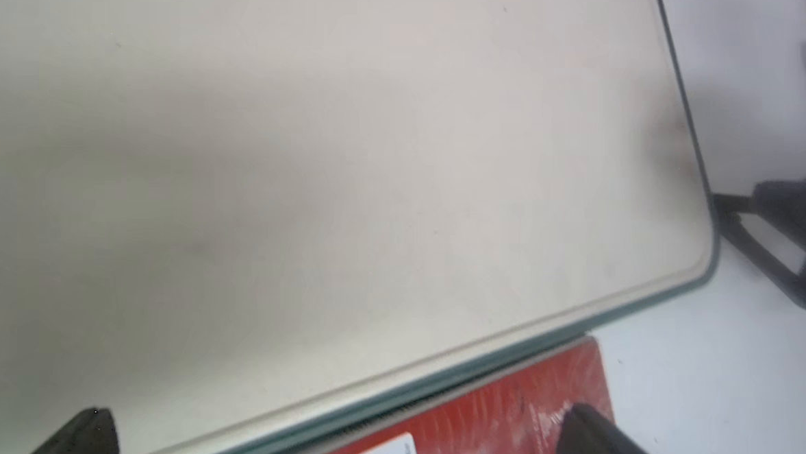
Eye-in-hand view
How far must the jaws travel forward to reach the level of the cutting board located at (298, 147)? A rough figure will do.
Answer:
4 in.
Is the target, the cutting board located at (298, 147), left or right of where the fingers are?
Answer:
Left.
